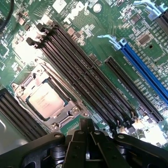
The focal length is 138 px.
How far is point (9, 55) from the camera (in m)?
0.19
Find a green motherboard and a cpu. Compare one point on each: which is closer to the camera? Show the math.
Green motherboard: at (78, 20), depth ≈ 15.0 cm
Cpu: at (46, 100), depth ≈ 18.5 cm
Comparison: 15.0 < 18.5
Closer: green motherboard
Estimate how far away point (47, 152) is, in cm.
9.7
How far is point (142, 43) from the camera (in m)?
0.14
